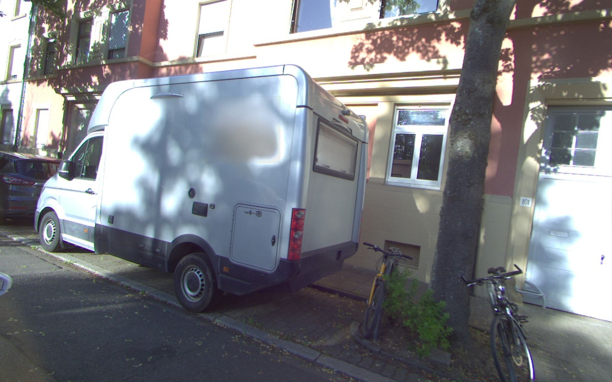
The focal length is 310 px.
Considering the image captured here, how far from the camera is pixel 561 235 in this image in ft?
18.9

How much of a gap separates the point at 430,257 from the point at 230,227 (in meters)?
4.44

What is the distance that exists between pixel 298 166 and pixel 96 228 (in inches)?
140

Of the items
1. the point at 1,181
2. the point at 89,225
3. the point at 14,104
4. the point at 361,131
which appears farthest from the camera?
the point at 14,104

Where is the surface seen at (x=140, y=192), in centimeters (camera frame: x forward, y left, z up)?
(428, 227, 9)

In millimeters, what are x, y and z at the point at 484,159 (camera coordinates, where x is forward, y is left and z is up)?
(3480, -1964, 430)

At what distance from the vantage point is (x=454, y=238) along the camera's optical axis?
357 cm

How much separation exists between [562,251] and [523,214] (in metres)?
1.02

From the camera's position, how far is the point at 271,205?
3.27 meters

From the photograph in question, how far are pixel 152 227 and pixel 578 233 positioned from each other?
710cm

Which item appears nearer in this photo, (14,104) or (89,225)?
(89,225)

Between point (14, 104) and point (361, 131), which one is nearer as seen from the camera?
point (361, 131)

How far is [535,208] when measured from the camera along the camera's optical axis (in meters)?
5.77

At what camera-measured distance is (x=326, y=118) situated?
356 centimetres

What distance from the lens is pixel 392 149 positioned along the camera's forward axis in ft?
22.9

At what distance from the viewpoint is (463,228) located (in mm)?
3513

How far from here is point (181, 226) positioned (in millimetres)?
3899

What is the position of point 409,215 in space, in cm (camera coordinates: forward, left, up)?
(656, -212, -32)

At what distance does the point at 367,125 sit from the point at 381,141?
2265mm

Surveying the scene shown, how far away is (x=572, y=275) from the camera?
5655mm

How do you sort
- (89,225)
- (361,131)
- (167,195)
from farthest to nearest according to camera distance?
(89,225), (361,131), (167,195)

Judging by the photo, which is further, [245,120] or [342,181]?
[342,181]

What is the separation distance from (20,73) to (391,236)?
19.2 m
